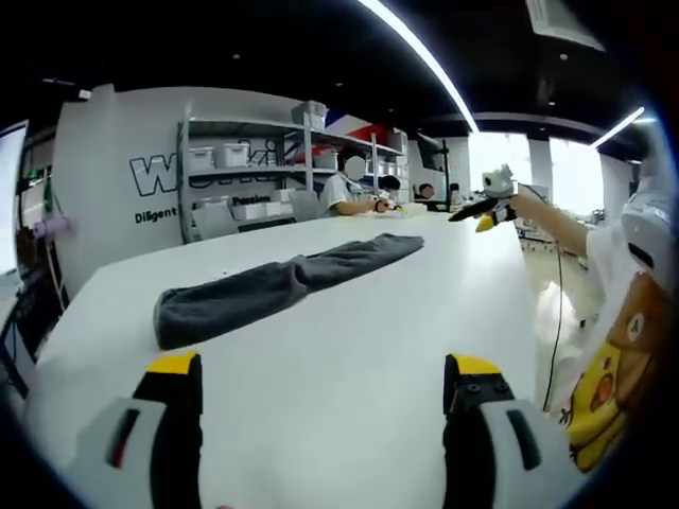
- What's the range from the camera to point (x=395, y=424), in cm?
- Somewhere near 13.8 centimetres.
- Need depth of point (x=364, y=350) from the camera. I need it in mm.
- The camera is 238 millimetres from point (x=364, y=350).
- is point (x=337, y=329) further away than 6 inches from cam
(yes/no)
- Yes
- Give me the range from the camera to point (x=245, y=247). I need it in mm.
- It's about 768 millimetres away.
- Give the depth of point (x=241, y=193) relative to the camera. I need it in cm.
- About 271.1 centimetres.
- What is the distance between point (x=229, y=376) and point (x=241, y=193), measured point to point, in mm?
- They're about 2931 millimetres apart.
